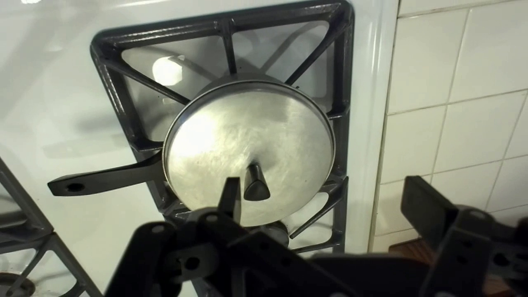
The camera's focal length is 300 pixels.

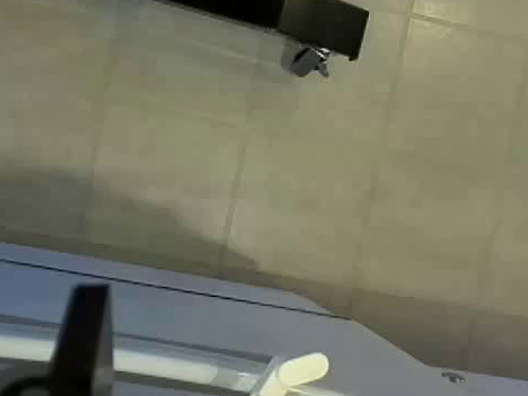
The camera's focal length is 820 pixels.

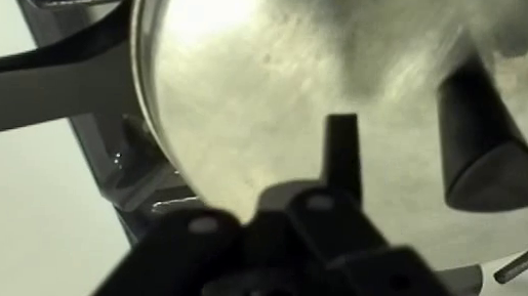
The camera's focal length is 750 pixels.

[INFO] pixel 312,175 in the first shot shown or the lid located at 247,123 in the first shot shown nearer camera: the lid located at 247,123 in the first shot shown
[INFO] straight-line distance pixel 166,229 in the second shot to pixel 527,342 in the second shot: 0.71 meters
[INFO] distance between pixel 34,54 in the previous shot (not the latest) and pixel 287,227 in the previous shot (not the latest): 0.50 meters
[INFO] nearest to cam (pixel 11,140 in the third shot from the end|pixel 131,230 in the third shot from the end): pixel 11,140 in the third shot from the end
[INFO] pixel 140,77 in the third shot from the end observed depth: 0.29 meters
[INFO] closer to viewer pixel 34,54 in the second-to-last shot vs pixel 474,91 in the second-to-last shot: pixel 34,54 in the second-to-last shot
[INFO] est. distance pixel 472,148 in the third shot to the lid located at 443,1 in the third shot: 0.03 meters
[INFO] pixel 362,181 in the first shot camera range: 0.44 meters
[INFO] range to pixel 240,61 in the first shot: 0.34 meters
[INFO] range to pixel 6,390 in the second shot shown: 0.11 meters
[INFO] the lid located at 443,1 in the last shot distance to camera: 0.16 meters
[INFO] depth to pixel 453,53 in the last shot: 0.17 meters
